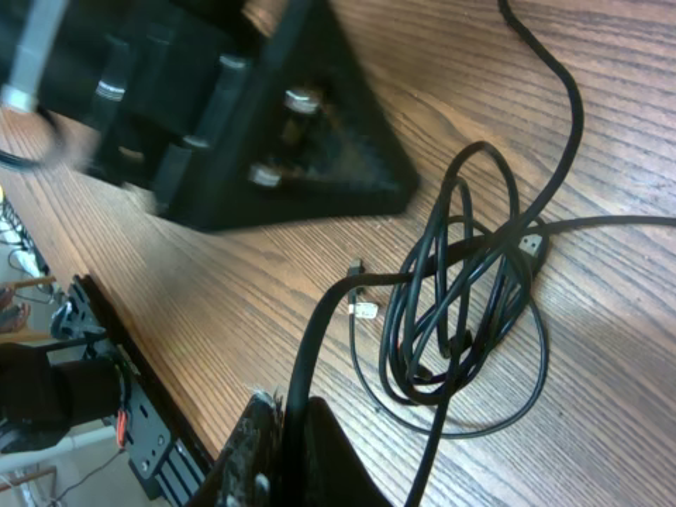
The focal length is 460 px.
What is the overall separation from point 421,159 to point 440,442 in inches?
7.53

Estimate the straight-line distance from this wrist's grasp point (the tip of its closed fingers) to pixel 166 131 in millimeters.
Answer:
83

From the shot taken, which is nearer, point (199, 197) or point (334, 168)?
point (199, 197)

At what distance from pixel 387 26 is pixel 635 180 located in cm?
19.4

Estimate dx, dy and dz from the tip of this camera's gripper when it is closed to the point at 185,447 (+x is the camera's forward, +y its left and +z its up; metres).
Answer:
(0.323, 0.135, -0.147)

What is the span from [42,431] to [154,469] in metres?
0.113

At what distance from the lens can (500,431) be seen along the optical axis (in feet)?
0.954

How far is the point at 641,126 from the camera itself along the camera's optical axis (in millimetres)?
256

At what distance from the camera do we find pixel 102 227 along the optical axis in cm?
53.4

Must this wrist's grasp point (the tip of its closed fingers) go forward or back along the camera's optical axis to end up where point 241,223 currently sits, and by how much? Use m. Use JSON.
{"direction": "forward", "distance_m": 0.031}

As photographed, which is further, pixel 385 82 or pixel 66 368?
pixel 66 368

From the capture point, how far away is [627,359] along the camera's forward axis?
0.845ft

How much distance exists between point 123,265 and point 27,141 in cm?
32.2

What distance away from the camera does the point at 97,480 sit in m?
1.981

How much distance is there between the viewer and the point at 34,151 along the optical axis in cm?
63.6

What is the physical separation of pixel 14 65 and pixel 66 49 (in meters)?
0.015

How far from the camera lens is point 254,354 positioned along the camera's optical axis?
0.399m

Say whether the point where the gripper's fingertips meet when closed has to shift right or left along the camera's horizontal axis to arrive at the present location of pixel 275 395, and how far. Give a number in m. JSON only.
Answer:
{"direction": "left", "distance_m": 0.046}

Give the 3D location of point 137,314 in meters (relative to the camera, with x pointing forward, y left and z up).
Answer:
(0.491, 0.223, -0.068)

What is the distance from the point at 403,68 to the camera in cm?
32.8

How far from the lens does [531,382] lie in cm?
28.2

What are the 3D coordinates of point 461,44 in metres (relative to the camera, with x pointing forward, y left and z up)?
(0.307, -0.081, 0.138)

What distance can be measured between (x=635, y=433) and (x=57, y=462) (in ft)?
8.748

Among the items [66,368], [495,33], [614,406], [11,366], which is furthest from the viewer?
[66,368]

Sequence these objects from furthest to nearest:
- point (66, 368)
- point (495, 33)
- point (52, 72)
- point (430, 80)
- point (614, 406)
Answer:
point (66, 368) > point (430, 80) > point (495, 33) > point (614, 406) > point (52, 72)

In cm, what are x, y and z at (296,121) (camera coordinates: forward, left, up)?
(12.8, 1.2, 3.7)

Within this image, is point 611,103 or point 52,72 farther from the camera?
point 611,103
